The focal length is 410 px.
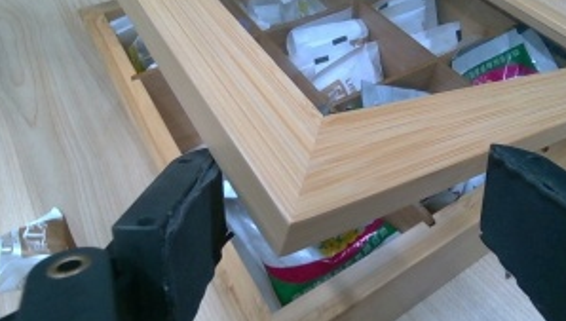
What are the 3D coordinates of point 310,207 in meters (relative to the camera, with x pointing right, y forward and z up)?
(0.006, 0.092, -0.010)

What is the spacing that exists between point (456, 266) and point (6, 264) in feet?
0.69

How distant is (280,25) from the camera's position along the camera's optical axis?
23.5 centimetres

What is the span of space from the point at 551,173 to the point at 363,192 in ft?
0.12

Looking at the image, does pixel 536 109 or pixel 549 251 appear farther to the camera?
pixel 536 109

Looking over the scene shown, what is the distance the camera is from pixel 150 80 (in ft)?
0.71

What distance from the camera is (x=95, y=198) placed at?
257mm

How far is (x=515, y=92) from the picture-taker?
0.15 m

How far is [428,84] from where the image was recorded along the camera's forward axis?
21.7 centimetres

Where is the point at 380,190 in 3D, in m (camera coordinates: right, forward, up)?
(0.021, 0.087, -0.006)

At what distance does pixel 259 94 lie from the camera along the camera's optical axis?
0.11 metres

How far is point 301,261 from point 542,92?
0.12 metres

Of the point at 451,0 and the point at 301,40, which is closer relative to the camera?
the point at 301,40

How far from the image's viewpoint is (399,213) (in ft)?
0.56

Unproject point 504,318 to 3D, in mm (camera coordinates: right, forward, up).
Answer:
(112, 202, -80)

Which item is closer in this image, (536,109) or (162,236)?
(162,236)

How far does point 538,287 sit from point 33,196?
0.888 feet

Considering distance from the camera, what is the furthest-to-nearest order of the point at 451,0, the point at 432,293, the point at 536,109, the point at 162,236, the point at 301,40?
1. the point at 451,0
2. the point at 301,40
3. the point at 432,293
4. the point at 536,109
5. the point at 162,236

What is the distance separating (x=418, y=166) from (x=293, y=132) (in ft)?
0.10

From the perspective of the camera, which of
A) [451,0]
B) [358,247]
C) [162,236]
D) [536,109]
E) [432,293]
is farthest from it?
[451,0]

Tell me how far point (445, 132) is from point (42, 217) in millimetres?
230

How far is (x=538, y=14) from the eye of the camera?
230mm

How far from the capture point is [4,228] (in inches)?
9.75
